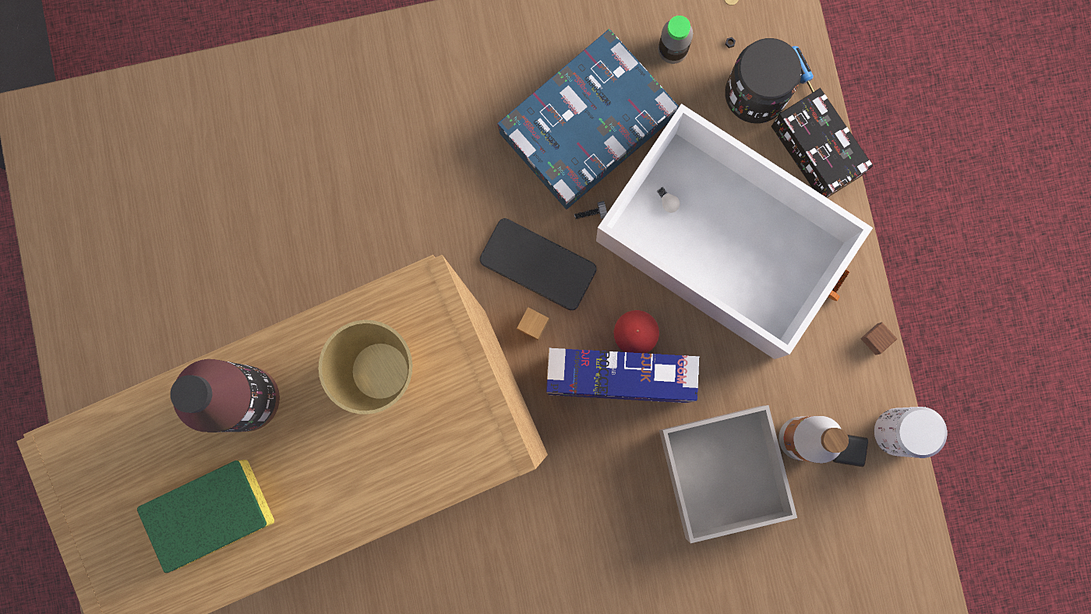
> If I'm looking through this camera, how far away is the can at (911, 432), in metres?
Its depth is about 1.57 metres.
> So how far away from us is the bolt at (834, 293) in this picture, in metres?
Depth: 1.69 metres.
> Which one's nearer, the plug at (854, 452) or pixel (320, 368)?
The closer one is pixel (320, 368).
> What distance is the bin at (728, 474) from the camera at, in metres?
Around 1.69 metres.
